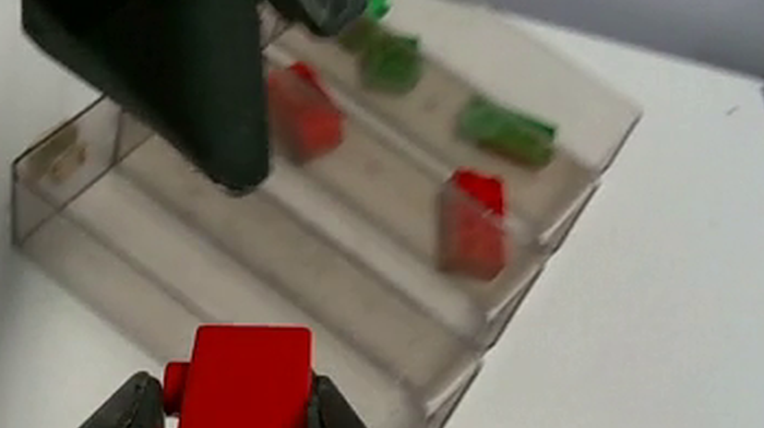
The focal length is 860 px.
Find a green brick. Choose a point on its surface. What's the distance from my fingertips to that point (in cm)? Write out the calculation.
Where the fingertips would meet: at (232, 396), depth ~ 14.9 cm
Green brick: at (494, 125), depth ~ 55.8 cm
Forward = object depth - fingertip depth = 55.8 - 14.9 = 40.9 cm
Right of the fingertips ~ 15.3 cm
Down from the fingertips ~ -13.1 cm
Total distance = sqrt(forward**2 + right**2 + down**2) = sqrt(40.9**2 + 15.3**2 + (-13.1)**2) = 45.6 cm
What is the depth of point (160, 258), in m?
0.460
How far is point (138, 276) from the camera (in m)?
0.448
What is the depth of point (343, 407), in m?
0.129
